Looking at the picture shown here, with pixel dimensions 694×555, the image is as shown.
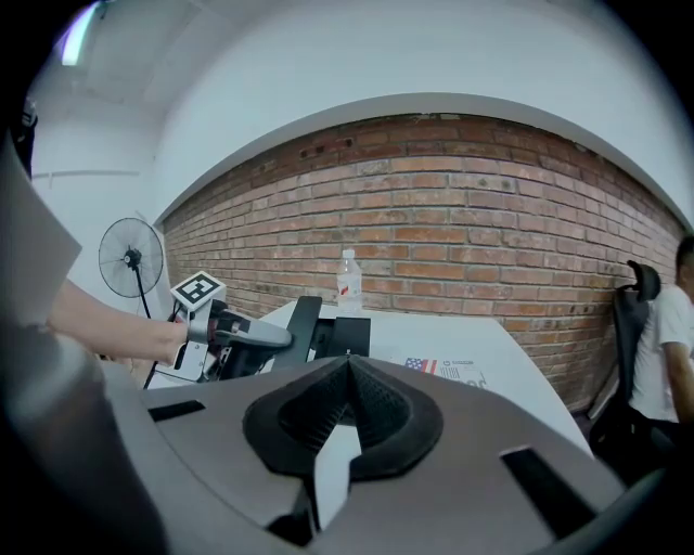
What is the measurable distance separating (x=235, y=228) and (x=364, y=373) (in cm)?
100.3

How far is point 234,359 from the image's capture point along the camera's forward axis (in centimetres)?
17.8

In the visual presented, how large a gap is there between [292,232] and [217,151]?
613 millimetres

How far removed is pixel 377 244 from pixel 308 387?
52.1 cm

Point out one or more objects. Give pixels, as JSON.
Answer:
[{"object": "standing fan", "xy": [130, 257]}]

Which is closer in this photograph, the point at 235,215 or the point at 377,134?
the point at 377,134

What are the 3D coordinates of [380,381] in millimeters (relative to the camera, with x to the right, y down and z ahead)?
(17, 54, 75)

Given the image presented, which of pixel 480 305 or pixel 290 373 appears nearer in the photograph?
pixel 290 373

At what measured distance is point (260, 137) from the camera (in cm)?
47.0

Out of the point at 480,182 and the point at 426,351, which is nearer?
the point at 426,351

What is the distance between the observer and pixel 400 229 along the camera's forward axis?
513 millimetres

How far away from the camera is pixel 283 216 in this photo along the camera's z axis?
2.168 ft

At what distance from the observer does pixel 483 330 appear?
397 mm

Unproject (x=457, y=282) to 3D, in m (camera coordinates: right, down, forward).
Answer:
(0.359, 0.019, 0.480)

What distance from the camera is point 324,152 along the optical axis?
1.782 feet

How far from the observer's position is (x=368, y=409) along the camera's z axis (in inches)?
3.12

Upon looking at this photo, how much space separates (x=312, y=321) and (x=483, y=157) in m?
0.679

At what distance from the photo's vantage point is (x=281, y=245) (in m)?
0.693
